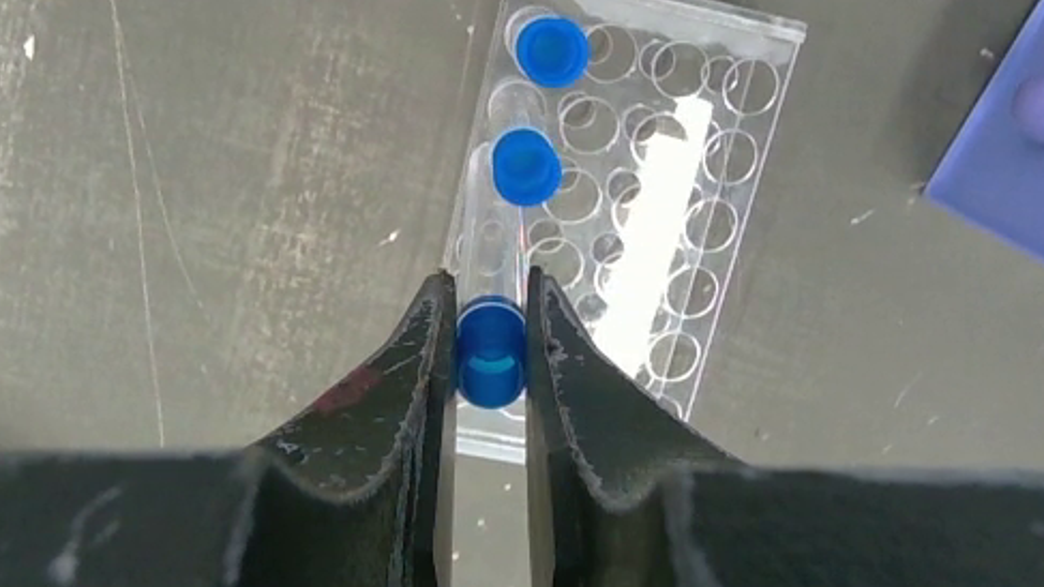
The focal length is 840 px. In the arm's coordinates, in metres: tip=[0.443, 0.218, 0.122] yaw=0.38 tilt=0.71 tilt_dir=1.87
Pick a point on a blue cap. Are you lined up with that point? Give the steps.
Blue cap: at (549, 46)
Spot straight below the gripper: (497, 294)
Error right in the picture ≈ 0.009 m
Error up in the picture ≈ 0.044 m
Picture right, in the arm's axes = (cos(yaw), sin(yaw)) = (cos(0.38), sin(0.38)) = (0.929, 0.371)
Picture up, in the arm's axes = (-sin(yaw), cos(yaw)) = (-0.371, 0.929)
Move = error right * picture right + error up * picture up = 0.009 * (0.929, 0.371) + 0.044 * (-0.371, 0.929) = (-0.008, 0.044) m
Target = tip + move = (0.443, 0.218) + (-0.008, 0.044) = (0.435, 0.262) m
Distance to move = sqrt((-0.008)^2 + 0.044^2) = 0.045 m
Lined up (within 0.02 m)? 0.045 >= 0.02, so no
